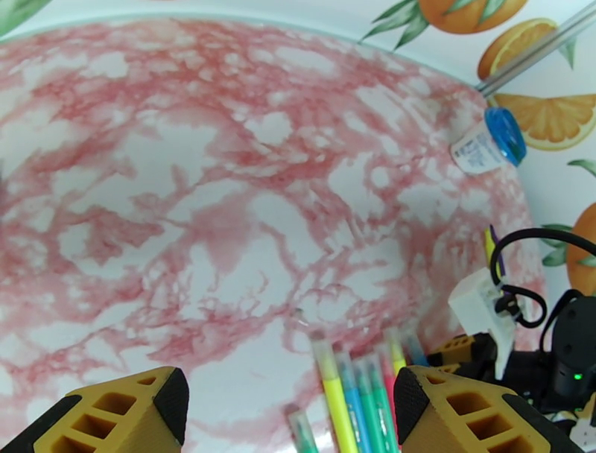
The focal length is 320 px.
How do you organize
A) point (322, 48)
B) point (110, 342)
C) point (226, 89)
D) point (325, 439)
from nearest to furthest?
point (110, 342)
point (325, 439)
point (226, 89)
point (322, 48)

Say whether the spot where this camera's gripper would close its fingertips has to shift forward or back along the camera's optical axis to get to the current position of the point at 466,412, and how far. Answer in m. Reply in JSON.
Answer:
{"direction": "back", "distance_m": 0.023}

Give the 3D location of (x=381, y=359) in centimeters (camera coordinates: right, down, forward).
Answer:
(8.4, 12.1, 27.0)

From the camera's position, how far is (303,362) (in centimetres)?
25.0

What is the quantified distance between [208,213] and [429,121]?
1.215 feet

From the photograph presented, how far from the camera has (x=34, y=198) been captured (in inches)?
7.39

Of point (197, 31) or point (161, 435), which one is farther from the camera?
point (197, 31)

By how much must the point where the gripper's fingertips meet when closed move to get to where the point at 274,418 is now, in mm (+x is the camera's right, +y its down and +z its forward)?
(-16, 106, 135)

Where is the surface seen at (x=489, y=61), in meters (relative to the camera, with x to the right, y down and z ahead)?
(0.463, -0.393, 0.536)

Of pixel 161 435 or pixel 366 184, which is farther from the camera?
pixel 366 184

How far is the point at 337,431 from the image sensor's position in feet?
0.774

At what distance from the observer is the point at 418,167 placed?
38.7 cm

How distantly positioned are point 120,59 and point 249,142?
0.170m

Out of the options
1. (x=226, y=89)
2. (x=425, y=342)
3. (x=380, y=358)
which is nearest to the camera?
(x=380, y=358)

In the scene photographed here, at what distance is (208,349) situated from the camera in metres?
0.222

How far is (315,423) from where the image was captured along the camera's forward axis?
0.779 ft

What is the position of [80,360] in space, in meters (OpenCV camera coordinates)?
(-0.155, 0.096, 0.176)

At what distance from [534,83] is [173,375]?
85.8cm

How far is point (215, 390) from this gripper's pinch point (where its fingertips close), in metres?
0.157

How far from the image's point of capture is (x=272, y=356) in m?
0.241

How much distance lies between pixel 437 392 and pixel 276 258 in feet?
0.674

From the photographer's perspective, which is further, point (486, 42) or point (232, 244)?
point (486, 42)

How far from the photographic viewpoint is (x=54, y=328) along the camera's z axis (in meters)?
0.173

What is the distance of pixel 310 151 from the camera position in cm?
31.5

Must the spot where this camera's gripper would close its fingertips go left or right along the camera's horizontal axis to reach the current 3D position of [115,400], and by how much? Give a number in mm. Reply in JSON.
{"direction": "left", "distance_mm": 52}

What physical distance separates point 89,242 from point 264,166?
0.167 meters
